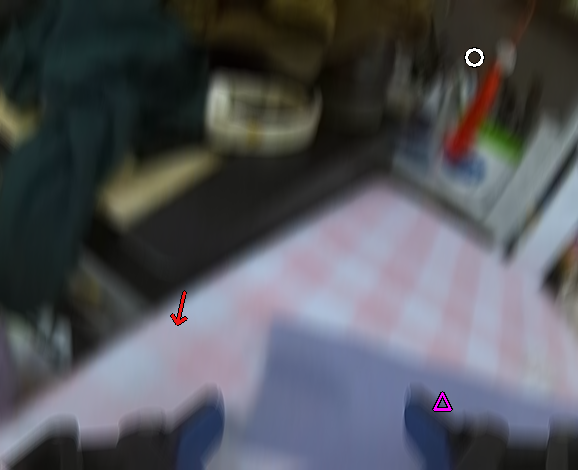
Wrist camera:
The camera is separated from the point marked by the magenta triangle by 0.187 m.
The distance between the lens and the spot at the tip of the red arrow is 0.181 m.
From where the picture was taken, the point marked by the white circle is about 0.534 m away.
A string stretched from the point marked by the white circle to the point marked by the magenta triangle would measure 0.539 m.
